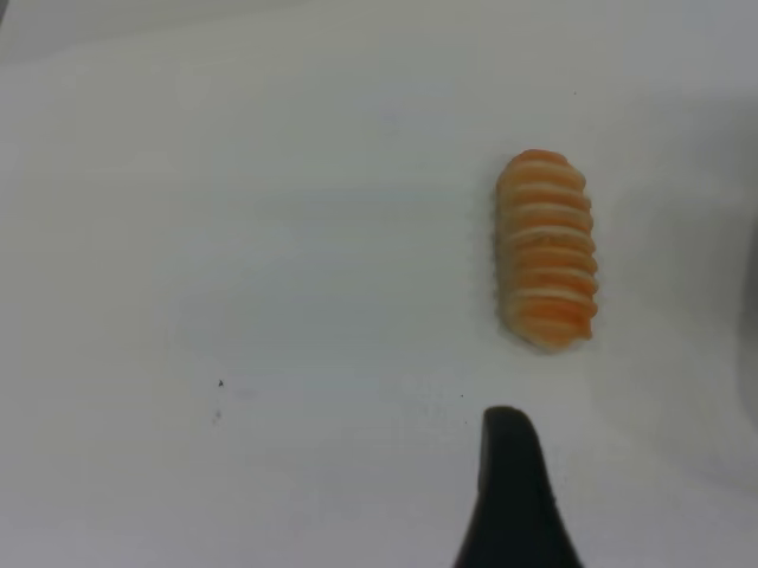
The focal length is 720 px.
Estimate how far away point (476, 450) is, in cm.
45.1
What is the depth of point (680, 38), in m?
0.617
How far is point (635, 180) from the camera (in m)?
0.549
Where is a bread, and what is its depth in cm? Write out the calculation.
Pixel: (545, 262)
Edge pixels: (495, 254), (595, 246)
Span in pixels = √((595 − 495)² + (254 − 246)²) = 100 px
Actual span ≈ 6.5 cm
Distance = focal length × actual span / span in pixels = 720 × 6.5 / 100 = 46.8 cm
